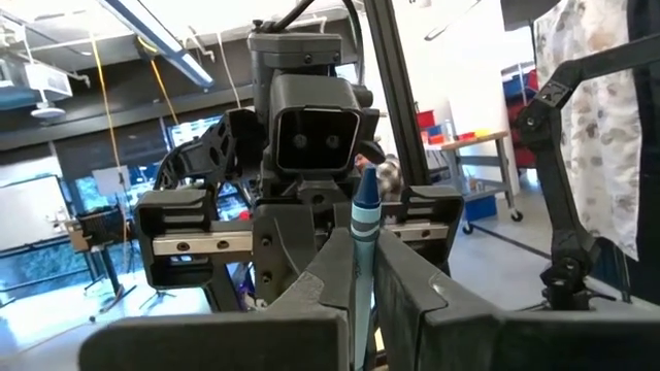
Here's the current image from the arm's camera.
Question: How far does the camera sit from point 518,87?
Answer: About 12.3 ft

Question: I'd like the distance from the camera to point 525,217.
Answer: About 11.0 ft

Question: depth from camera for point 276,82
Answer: About 0.6 ft

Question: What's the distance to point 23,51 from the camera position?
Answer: About 10.8 ft

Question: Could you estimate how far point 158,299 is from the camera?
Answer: About 11.1 ft

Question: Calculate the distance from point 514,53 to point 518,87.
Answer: About 1.3 ft

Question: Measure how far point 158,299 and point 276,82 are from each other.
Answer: About 12.6 ft

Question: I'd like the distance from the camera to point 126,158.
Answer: About 12.5 ft

